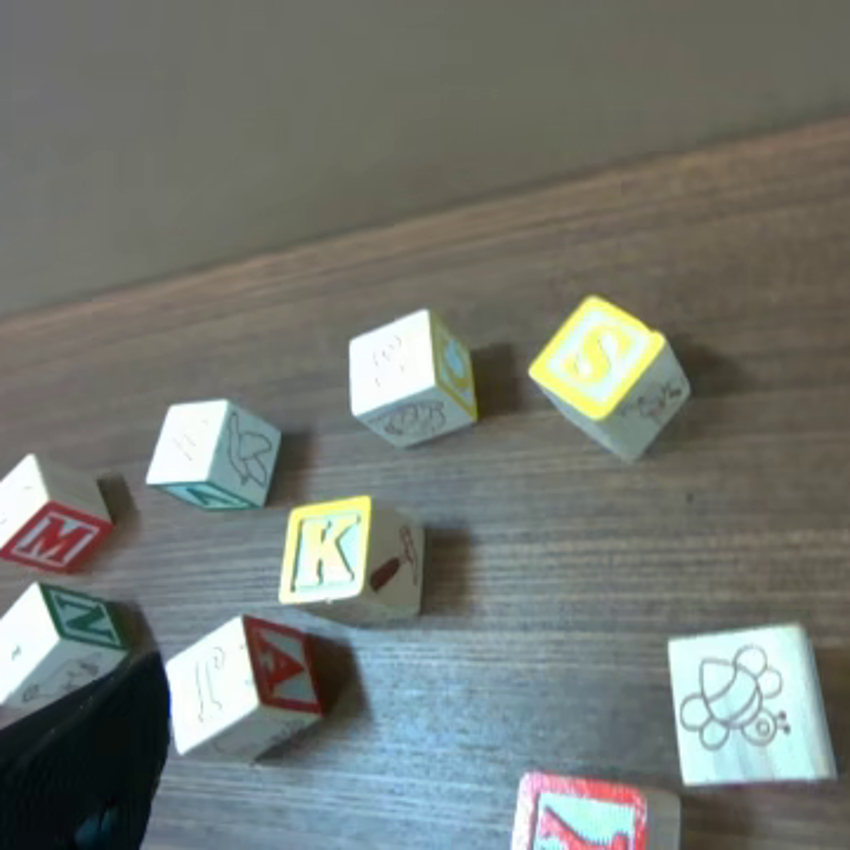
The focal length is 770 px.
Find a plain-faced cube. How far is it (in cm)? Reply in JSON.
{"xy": [218, 445], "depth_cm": 26.1}
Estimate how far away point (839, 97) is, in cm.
24.9
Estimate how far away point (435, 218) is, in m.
0.309
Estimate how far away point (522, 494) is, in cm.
23.8
